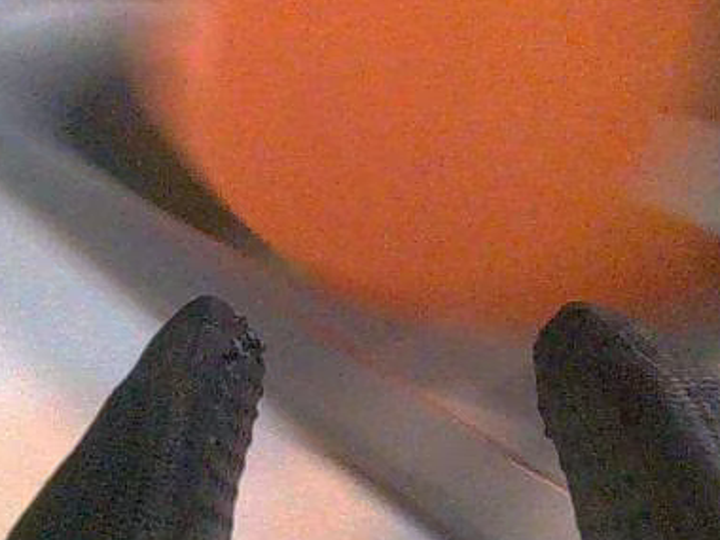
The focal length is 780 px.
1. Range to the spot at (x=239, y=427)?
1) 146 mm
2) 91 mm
2)
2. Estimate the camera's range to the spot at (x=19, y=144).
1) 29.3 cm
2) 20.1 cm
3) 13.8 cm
1)
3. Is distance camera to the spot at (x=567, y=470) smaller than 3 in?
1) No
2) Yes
1)
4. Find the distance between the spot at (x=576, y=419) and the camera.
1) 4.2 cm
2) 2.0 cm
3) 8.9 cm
3)
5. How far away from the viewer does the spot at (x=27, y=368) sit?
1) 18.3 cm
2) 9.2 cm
1)
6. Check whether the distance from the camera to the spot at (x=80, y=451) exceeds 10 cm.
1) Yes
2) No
2)
